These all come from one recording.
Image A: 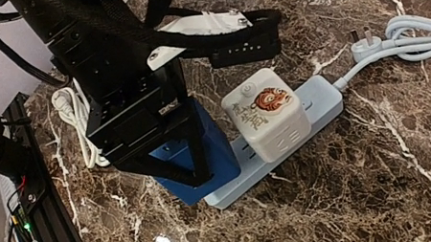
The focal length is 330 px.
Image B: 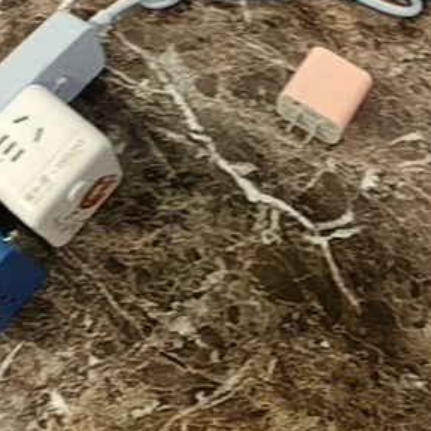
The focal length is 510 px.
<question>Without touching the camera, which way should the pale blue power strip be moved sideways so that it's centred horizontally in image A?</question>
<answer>left</answer>
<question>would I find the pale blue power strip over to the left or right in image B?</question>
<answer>left</answer>
